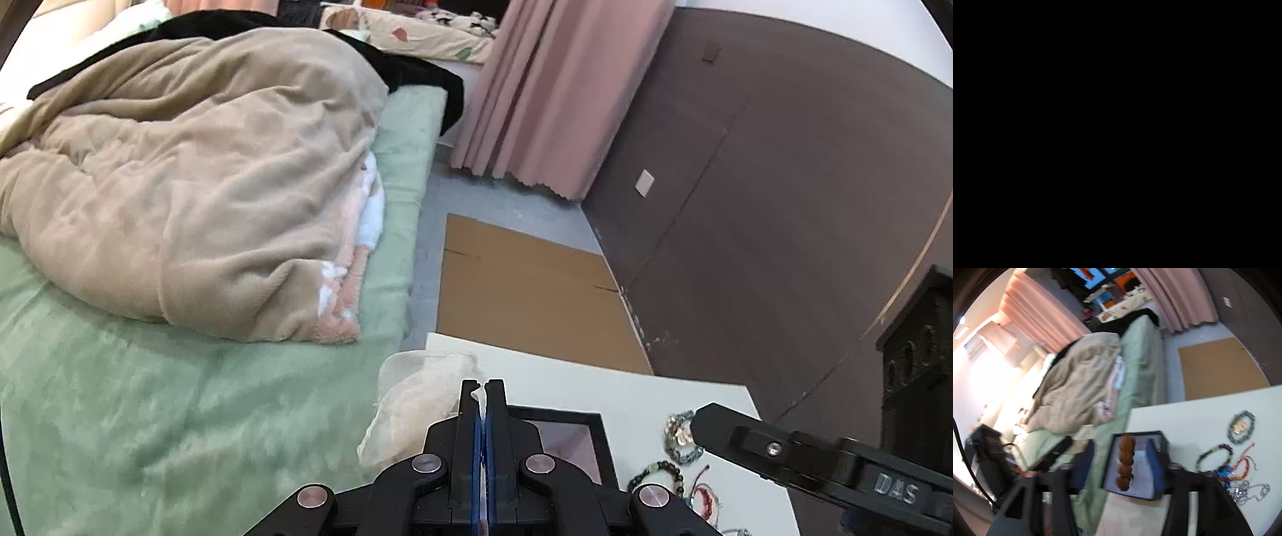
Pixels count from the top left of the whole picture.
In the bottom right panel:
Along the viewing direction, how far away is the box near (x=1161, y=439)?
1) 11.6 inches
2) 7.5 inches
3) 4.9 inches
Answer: 2
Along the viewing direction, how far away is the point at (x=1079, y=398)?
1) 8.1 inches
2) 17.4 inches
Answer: 2
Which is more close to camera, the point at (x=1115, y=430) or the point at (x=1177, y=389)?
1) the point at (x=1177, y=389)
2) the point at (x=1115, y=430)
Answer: 2
